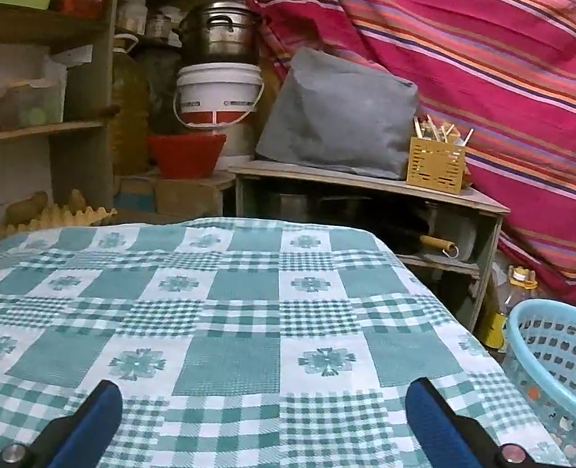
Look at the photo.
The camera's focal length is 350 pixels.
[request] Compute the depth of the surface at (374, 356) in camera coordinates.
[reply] Roughly 28.2 cm.
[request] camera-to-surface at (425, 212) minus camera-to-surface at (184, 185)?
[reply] Roughly 19.4 cm farther from the camera.
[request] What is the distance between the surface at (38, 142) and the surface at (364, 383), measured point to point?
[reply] Roughly 110.8 cm.
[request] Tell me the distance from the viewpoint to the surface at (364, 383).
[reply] Looks like 24.9 cm.
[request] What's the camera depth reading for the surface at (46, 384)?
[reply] The camera is 20.8 cm from the surface at (46, 384).
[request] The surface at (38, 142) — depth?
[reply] Approximately 85.0 cm.
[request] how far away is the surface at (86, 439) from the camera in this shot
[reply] The surface at (86, 439) sits about 6.9 cm away.
